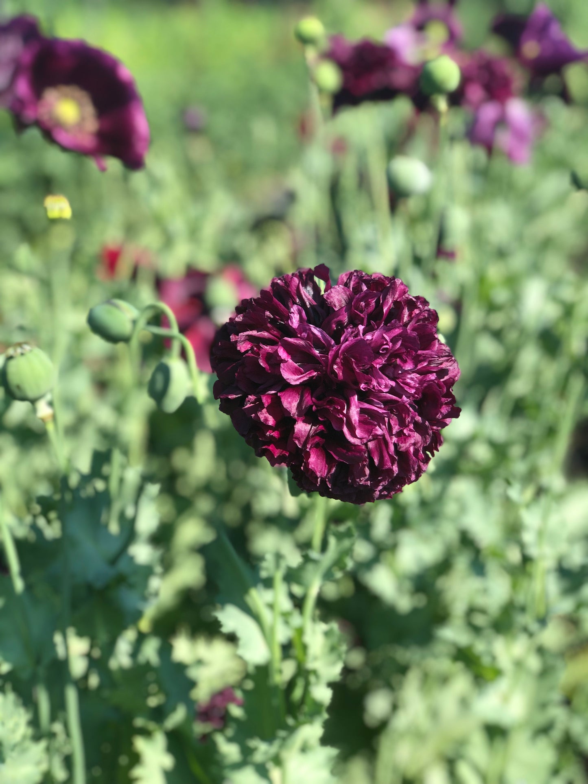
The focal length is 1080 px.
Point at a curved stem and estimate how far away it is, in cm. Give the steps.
Location: (189, 359)
Edges: (163, 327), (205, 397)
Size in the image = √((205 − 163)² + (397 − 327)²) = 82 px
Physical size ≈ 3.6 cm
Distance = focal length × physical size ÷ size in the image = 1080 × 3.6 ÷ 82 = 47.4 cm
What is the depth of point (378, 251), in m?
0.760
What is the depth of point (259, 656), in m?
0.507
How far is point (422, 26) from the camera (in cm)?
82.6
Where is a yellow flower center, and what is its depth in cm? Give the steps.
Location: (68, 110)
Edges: (41, 96), (97, 125)
Size in the image = √((97 − 41)² + (125 − 96)²) = 63 px
Physical size ≈ 3.8 cm
Distance = focal length × physical size ÷ size in the image = 1080 × 3.8 ÷ 63 = 65.1 cm
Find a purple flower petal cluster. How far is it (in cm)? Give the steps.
Location: (338, 382)
Edges: (234, 316), (439, 445)
Size in the image = √((439 − 234)² + (445 − 316)²) = 242 px
Physical size ≈ 9.3 cm
Distance = focal length × physical size ÷ size in the image = 1080 × 9.3 ÷ 242 = 41.5 cm
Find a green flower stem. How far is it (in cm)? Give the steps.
Location: (318, 549)
Edges: (303, 639), (322, 496)
Size in the image = √((322 − 303)² + (639 − 496)²) = 144 px
Physical size ≈ 6.6 cm
Distance = focal length × physical size ÷ size in the image = 1080 × 6.6 ÷ 144 = 49.5 cm
